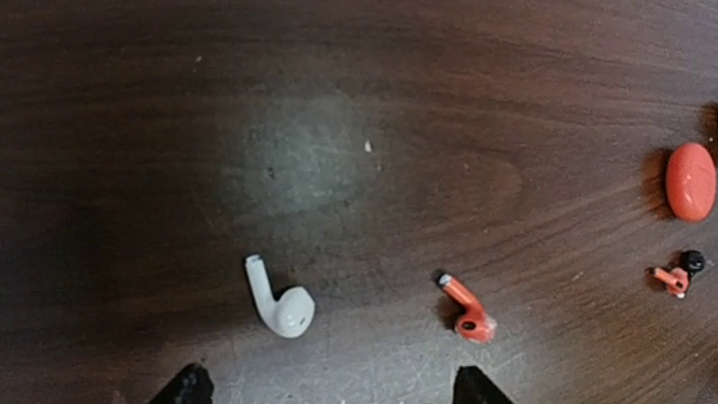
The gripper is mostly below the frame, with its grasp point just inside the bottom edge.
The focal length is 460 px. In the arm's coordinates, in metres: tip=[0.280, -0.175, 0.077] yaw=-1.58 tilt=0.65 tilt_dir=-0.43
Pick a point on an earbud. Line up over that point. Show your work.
Earbud: at (286, 316)
Spot straight below the gripper: (279, 332)
Offset right in the picture ≈ 0.003 m
Offset up in the picture ≈ 0.007 m
Picture right, in the arm's axes = (cos(yaw), sin(yaw)) = (cos(-1.58), sin(-1.58)) = (-0.009, -1.000)
Picture up, in the arm's axes = (-sin(yaw), cos(yaw)) = (1.000, -0.009)
Move = offset right · picture right + offset up · picture up = 0.003 · (-0.009, -1.000) + 0.007 · (1.000, -0.009) = (0.007, -0.003) m
Goal = tip + move = (0.280, -0.175) + (0.007, -0.003) = (0.287, -0.178) m
Distance to move = √(0.007² + (-0.003)²) = 0.008 m
Lined up before the move (within 0.02 m)? 0.008 < 0.02, so yes
